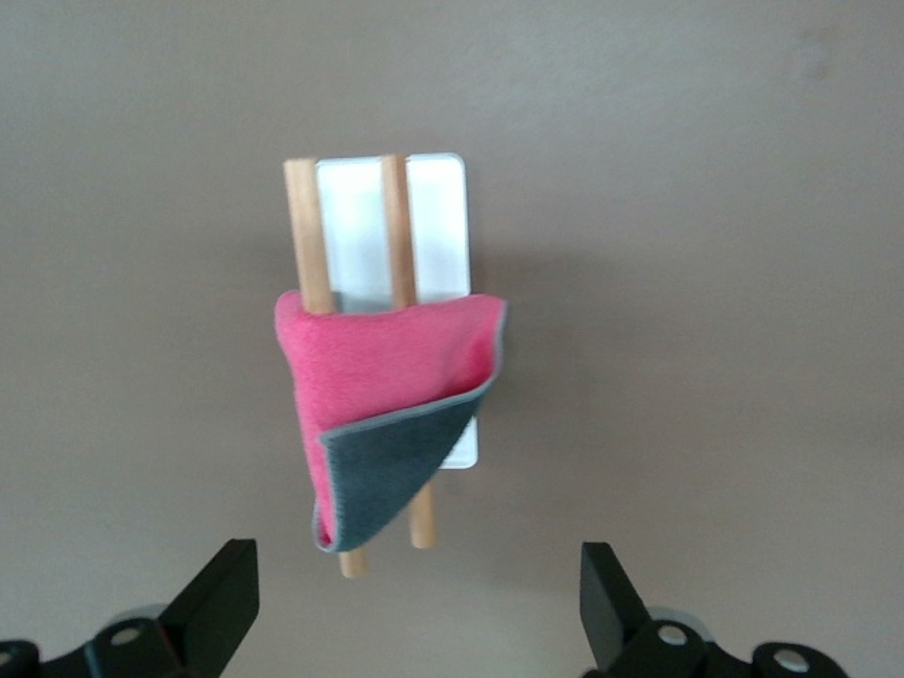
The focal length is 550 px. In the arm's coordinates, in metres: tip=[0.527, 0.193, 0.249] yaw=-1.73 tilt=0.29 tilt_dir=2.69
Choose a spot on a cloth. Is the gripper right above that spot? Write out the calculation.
Cloth: at (389, 375)
Going straight down, the gripper lands at: (462, 345)
Offset right in the image ~ -0.037 m
Offset up in the image ~ -0.002 m
Image right, in the arm's axes = (cos(yaw), sin(yaw)) = (cos(-1.73), sin(-1.73)) = (-0.159, -0.987)
Image up, in the arm's axes = (-sin(yaw), cos(yaw)) = (0.987, -0.159)
Move = offset right * image right + offset up * image up = -0.037 * (-0.159, -0.987) + (-0.002) * (0.987, -0.159) = (0.004, 0.037) m
Goal = tip + move = (0.527, 0.193) + (0.004, 0.037) = (0.531, 0.230) m
Length of the move = sqrt(0.004**2 + 0.037**2) = 0.037 m
Lined up (within 0.02 m)? 0.037 >= 0.02, so no
